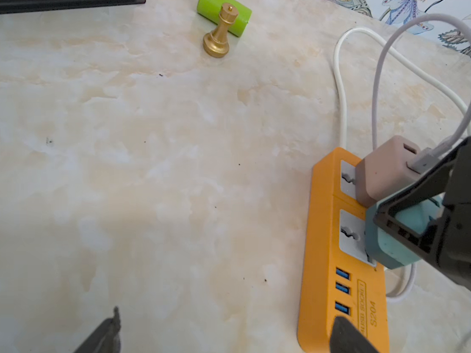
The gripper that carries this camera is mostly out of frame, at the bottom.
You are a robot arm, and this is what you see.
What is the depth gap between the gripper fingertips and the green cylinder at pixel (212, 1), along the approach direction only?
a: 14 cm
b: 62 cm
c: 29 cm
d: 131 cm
c
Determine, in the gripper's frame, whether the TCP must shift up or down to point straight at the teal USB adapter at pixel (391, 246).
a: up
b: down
b
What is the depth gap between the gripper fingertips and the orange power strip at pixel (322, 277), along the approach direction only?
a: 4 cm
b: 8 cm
b
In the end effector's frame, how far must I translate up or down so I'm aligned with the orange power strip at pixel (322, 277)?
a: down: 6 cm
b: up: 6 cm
a
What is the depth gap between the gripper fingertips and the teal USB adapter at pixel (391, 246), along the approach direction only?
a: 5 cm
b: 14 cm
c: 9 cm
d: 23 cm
c
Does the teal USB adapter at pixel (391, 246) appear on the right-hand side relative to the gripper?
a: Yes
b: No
a
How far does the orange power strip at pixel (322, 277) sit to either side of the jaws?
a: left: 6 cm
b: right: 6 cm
b
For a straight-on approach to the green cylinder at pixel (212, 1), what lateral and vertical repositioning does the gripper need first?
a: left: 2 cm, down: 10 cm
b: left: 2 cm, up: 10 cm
b
